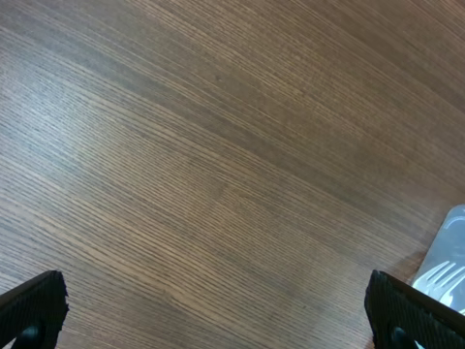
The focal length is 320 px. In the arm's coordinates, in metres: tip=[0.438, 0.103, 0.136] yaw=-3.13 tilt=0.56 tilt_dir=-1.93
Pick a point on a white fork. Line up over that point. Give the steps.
White fork: pixel (437, 282)
Spot straight below the gripper: (172, 231)
Offset right in the picture ~ 0.247 m
Offset up in the picture ~ -0.052 m
Picture right, in the arm's axes = (cos(yaw), sin(yaw)) = (cos(-3.13), sin(-3.13)) = (-1.000, -0.012)
Picture up, in the arm's axes = (-sin(yaw), cos(yaw)) = (0.012, -1.000)
Move = offset right * picture right + offset up * picture up = 0.247 * (-1.000, -0.012) + (-0.052) * (0.012, -1.000) = (-0.248, 0.049) m
Goal = tip + move = (0.438, 0.103) + (-0.248, 0.049) = (0.190, 0.152) m
Distance to move = sqrt((-0.248)**2 + 0.049**2) = 0.253 m
Lined up before moving (within 0.02 m)? 0.253 >= 0.02, so no
